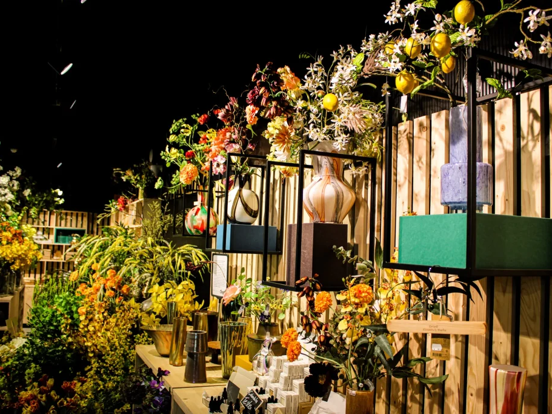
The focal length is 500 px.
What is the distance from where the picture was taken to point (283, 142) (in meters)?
2.04

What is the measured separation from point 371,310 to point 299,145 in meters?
0.76

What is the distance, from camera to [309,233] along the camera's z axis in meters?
1.82

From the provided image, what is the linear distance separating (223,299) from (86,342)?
1.13 meters

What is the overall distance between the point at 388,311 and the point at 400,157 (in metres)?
0.59

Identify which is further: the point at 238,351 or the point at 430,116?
the point at 238,351

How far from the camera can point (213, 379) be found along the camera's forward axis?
2.65m

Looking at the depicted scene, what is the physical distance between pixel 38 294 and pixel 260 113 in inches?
190

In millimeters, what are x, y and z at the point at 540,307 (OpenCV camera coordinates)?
(718, 272, 1335)

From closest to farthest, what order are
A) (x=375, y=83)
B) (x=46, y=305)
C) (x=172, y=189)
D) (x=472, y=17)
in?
(x=472, y=17)
(x=375, y=83)
(x=172, y=189)
(x=46, y=305)

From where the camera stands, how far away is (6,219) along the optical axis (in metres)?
6.13

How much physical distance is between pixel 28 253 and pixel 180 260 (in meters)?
2.57

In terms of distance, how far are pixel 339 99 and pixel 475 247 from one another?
832 mm

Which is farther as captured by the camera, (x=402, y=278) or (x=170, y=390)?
(x=170, y=390)

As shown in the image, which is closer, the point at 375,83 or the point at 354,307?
the point at 354,307

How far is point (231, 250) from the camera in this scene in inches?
97.8

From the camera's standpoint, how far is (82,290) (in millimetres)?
3263

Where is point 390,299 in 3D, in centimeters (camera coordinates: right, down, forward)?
(37, 30, 160)

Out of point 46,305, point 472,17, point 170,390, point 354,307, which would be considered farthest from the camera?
point 46,305

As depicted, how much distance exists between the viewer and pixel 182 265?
3.60 meters

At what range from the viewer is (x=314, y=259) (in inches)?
71.0

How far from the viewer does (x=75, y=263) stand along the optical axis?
5580 mm

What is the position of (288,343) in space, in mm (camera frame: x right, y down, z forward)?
(46, 488, 1774)
